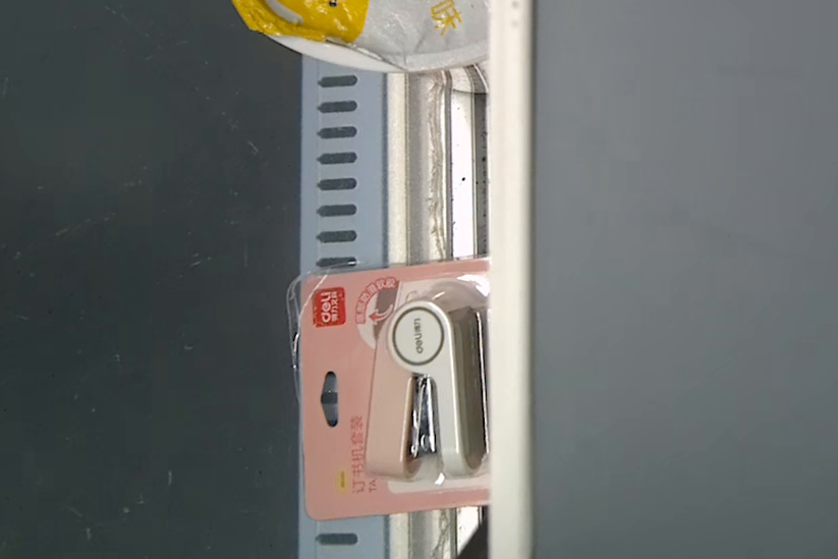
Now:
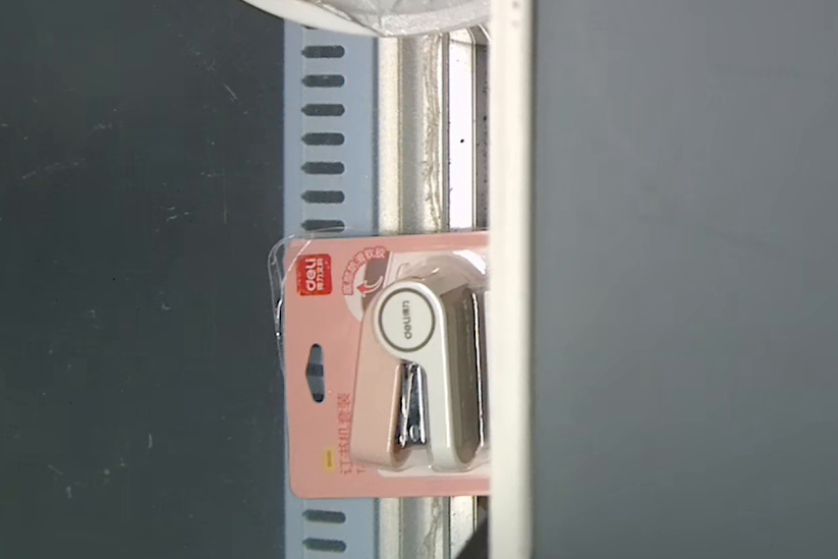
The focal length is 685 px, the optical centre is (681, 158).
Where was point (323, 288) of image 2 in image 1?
[337, 319]
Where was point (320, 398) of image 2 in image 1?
[334, 423]
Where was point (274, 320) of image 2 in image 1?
[291, 351]
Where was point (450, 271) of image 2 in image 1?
[455, 295]
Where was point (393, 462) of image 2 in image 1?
[405, 473]
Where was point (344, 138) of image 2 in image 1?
[356, 183]
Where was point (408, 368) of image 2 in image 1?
[419, 381]
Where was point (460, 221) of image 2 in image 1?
[463, 251]
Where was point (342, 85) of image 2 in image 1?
[354, 135]
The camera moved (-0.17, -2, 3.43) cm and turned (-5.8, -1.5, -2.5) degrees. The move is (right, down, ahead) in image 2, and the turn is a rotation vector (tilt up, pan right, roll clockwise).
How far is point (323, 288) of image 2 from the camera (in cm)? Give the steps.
Match in image 1: (337, 319)
Lens distortion: small, but non-square pixels can throw off triangulation
Depth by eye ~ 27.1 cm
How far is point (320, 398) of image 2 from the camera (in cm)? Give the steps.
Match in image 1: (334, 423)
Lens distortion: small, but non-square pixels can throw off triangulation
Depth by eye ~ 27.2 cm
